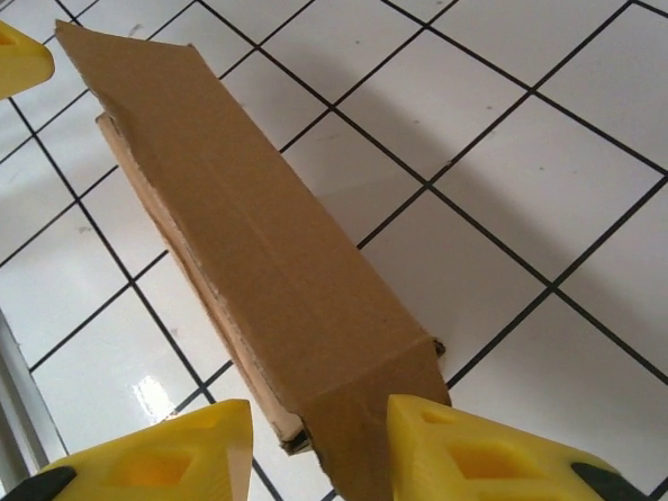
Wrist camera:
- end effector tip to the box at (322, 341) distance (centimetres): 2.0
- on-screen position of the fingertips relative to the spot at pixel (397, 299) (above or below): below
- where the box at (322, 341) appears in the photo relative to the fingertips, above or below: above
